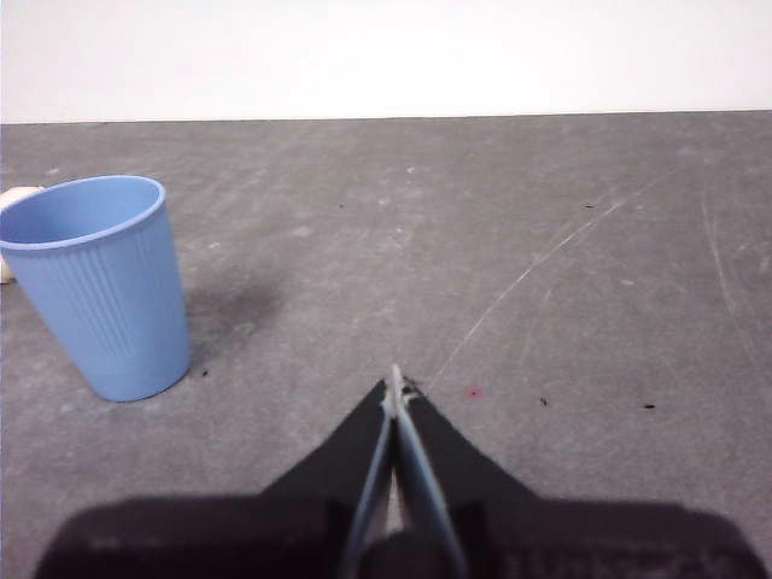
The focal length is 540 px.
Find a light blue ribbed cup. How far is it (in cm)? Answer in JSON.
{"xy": [87, 244], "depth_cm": 24.2}
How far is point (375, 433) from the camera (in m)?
0.100
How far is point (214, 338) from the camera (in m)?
0.351
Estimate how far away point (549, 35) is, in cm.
65.1
